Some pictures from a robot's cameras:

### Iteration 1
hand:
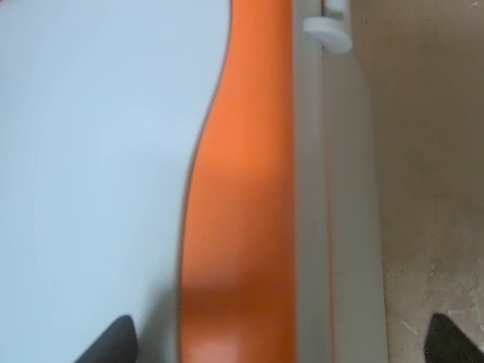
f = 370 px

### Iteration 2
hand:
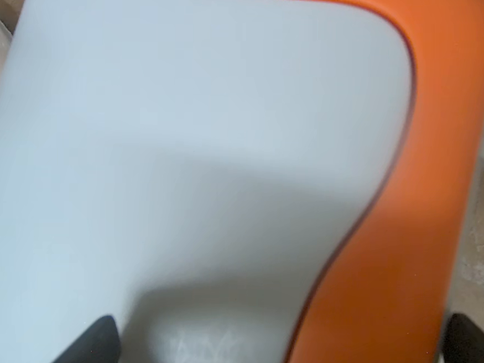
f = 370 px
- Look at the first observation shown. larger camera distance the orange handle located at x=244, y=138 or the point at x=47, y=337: point at x=47, y=337
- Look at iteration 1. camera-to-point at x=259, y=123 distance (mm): 98
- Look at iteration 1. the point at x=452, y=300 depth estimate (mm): 205
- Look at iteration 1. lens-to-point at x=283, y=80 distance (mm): 99
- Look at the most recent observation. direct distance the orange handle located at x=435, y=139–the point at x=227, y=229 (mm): 54
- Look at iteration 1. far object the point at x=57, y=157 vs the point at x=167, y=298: point at x=57, y=157
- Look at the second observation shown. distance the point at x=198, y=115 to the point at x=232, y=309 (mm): 46
